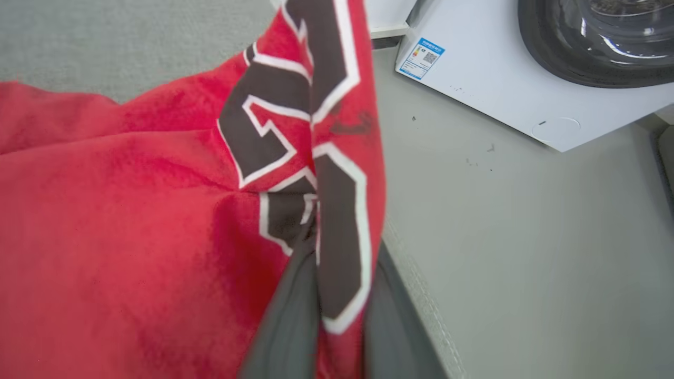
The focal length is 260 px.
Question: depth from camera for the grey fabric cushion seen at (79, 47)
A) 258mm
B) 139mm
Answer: B

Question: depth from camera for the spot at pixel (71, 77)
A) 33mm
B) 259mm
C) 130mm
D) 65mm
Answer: C

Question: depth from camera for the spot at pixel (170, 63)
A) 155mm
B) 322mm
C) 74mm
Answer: A

